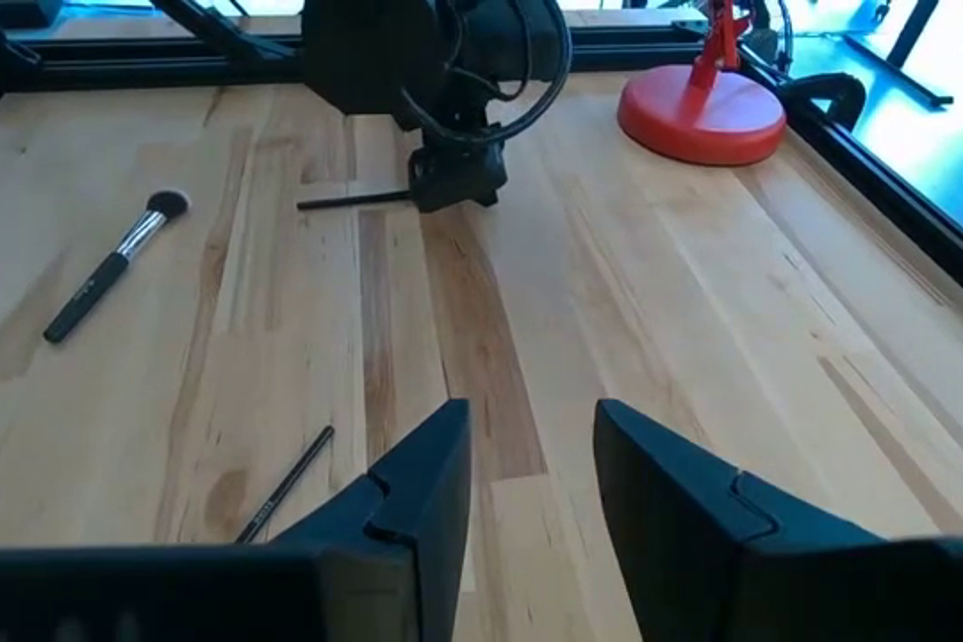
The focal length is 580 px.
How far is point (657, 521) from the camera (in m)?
0.077
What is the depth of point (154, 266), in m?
0.377
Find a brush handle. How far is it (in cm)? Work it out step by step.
Pixel: (113, 266)
Opposite edges: (49, 341), (122, 256)
Apparent span = √((122 − 49)² + (341 − 256)²) = 112 px
Real span ≈ 6.8 cm
Depth = focal length × real span ÷ apparent span = 580 × 6.8 ÷ 112 = 35.2 cm
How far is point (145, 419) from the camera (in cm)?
29.8
